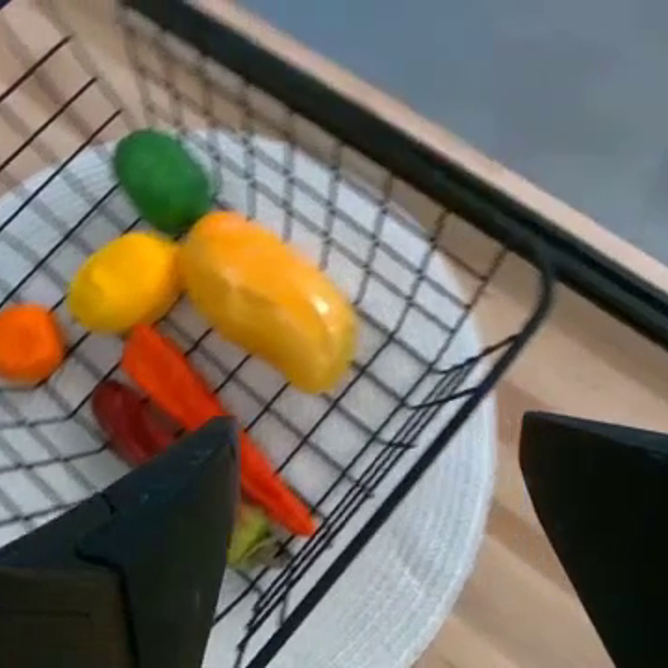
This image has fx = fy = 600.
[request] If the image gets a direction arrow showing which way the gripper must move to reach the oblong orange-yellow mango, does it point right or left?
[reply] left
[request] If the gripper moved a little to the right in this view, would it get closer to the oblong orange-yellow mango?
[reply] no
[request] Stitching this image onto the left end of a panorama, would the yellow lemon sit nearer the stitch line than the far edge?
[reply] no
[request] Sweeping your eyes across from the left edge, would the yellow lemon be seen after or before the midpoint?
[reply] before
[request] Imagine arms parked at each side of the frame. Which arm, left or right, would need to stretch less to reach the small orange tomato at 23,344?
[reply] left
